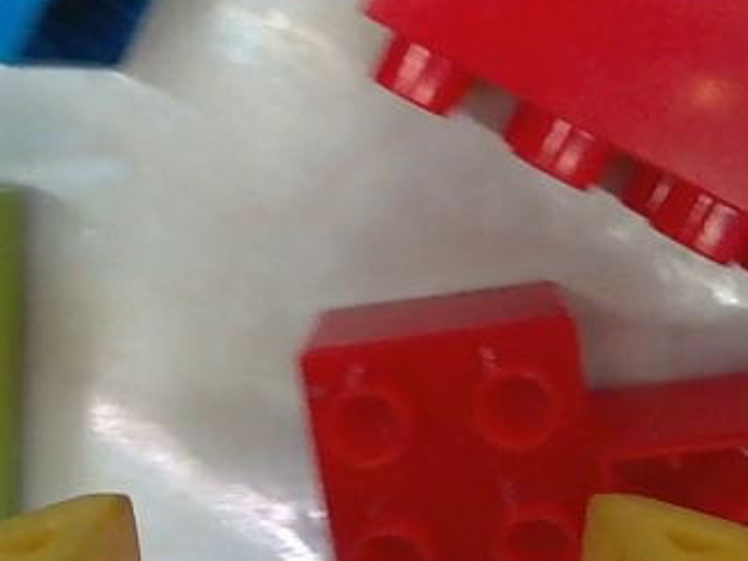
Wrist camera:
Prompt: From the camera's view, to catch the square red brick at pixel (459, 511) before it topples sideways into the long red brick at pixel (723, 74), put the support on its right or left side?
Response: right

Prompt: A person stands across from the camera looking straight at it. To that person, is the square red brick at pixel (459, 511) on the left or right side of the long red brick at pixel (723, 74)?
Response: right

